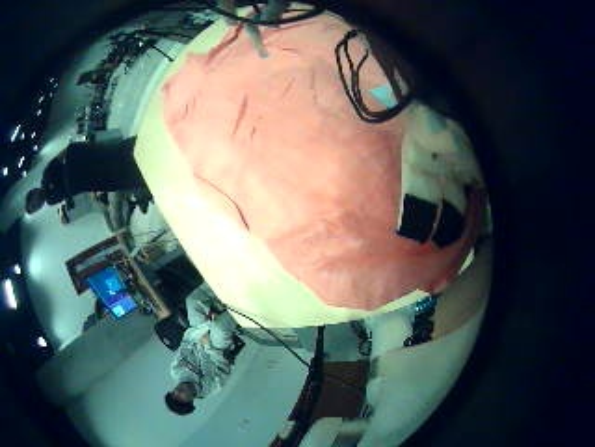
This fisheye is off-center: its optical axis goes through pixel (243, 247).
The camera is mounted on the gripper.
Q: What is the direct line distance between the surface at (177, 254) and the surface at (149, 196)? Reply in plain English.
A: roughly 54.3cm
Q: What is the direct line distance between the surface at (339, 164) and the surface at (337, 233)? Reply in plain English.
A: roughly 9.6cm
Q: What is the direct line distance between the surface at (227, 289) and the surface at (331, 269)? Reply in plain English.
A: roughly 28.4cm
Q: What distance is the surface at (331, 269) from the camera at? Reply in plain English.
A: Looks like 18.9cm.
